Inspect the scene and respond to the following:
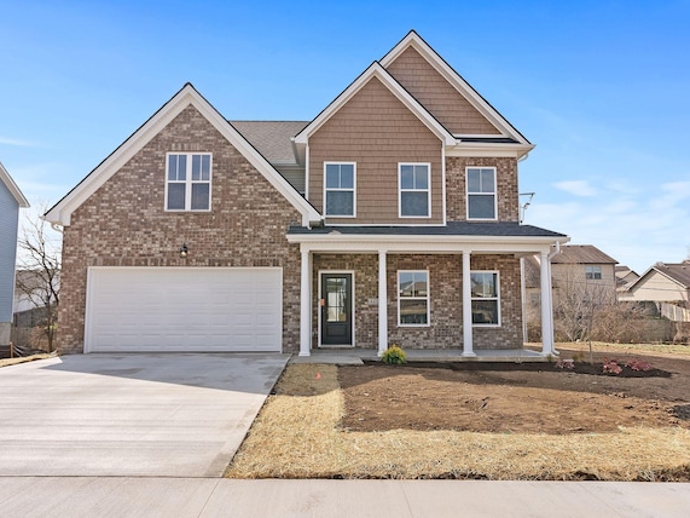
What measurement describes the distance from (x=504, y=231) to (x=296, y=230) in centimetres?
577

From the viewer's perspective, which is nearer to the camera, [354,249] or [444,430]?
[444,430]

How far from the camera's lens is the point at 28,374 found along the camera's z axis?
9157mm

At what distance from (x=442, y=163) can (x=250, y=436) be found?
34.8ft

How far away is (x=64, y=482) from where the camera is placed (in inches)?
155

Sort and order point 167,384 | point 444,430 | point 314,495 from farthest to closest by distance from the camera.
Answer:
1. point 167,384
2. point 444,430
3. point 314,495

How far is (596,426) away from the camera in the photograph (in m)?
5.83

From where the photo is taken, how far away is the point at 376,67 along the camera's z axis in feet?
44.5

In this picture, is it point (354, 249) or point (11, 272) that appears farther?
point (11, 272)

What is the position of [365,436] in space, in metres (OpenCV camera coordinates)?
(0.23, 2.04, 5.21)

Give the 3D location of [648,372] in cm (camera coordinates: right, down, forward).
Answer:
(687, 256, 1041)

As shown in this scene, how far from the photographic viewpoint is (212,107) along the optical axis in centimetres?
1246

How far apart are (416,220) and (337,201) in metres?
2.42

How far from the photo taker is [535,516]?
3.51 m

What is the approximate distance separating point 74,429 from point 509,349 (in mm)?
11540

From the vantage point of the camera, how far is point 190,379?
28.2 ft

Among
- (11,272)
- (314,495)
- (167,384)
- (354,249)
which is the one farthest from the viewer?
(11,272)

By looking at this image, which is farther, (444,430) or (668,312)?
(668,312)

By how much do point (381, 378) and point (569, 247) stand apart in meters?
39.1

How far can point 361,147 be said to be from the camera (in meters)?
13.7

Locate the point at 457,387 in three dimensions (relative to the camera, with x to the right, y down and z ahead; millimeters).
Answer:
(2021, 2317, 8190)

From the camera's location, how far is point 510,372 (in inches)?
406

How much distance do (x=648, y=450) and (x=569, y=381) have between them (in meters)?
4.45
